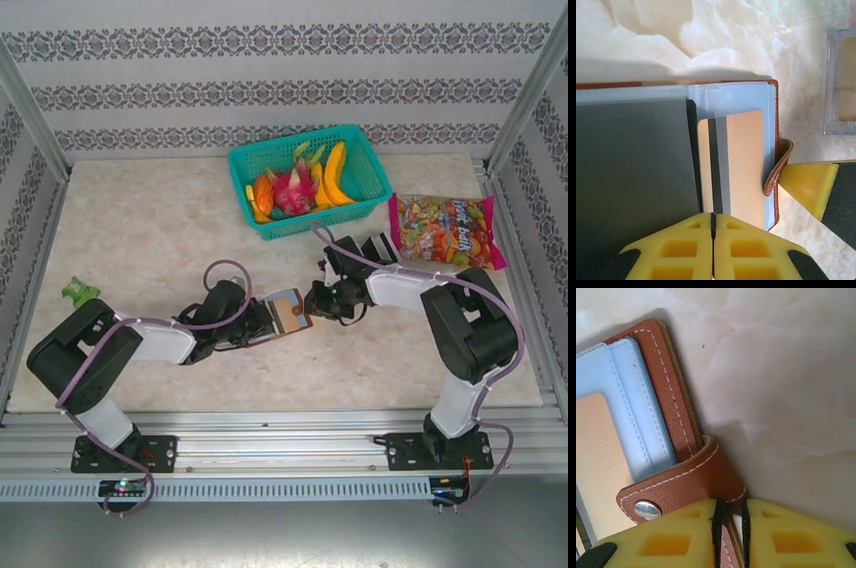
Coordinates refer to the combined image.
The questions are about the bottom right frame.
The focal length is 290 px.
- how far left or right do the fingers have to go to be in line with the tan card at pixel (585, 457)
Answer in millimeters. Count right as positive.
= -60
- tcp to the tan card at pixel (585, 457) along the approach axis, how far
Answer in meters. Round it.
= 0.03
